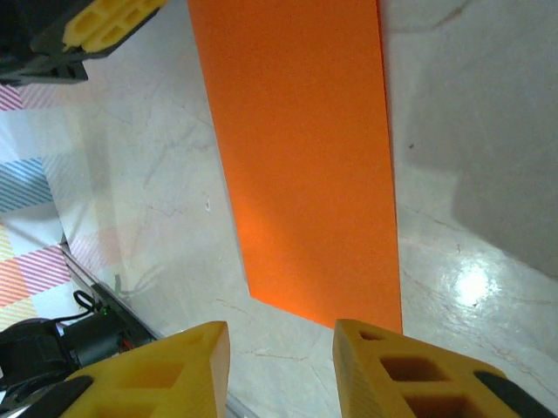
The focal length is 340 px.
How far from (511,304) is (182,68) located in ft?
0.609

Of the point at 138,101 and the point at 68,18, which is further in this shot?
the point at 138,101

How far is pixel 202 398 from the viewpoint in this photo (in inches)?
2.65

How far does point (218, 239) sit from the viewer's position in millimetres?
217

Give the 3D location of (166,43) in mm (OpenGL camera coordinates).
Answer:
(-62, 95, -194)

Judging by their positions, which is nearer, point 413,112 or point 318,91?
point 413,112

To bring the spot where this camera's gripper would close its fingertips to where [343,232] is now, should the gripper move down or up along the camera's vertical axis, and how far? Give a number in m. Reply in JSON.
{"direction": "up", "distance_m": 0.026}

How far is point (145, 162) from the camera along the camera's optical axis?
0.263 m

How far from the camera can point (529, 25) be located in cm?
8.1

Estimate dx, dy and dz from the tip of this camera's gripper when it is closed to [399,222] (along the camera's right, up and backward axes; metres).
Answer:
(0.043, 0.031, -0.028)

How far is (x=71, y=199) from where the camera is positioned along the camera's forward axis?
19.13 inches

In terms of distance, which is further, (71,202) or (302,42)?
(71,202)

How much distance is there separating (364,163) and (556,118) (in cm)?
5.5

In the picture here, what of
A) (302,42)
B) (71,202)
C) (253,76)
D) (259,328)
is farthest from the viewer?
(71,202)

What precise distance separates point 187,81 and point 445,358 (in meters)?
0.180

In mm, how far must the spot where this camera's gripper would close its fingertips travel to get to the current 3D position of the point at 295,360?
113

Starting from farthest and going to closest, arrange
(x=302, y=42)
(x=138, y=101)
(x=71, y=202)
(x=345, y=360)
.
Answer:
(x=71, y=202) → (x=138, y=101) → (x=302, y=42) → (x=345, y=360)

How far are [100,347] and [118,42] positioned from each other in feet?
1.305

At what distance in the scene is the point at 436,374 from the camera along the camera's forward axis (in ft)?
0.216

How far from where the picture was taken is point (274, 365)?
21.1 cm

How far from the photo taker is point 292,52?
0.133 meters

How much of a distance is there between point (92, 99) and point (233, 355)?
0.834 ft

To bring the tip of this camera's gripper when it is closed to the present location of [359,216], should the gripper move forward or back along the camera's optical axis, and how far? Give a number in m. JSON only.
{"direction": "forward", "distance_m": 0.040}

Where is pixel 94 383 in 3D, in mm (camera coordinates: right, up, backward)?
(-33, -32, -62)

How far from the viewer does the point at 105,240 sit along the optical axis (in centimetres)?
41.9

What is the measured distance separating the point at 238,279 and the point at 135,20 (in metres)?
0.146

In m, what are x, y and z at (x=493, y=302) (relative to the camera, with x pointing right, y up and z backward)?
(0.068, -0.029, -0.105)
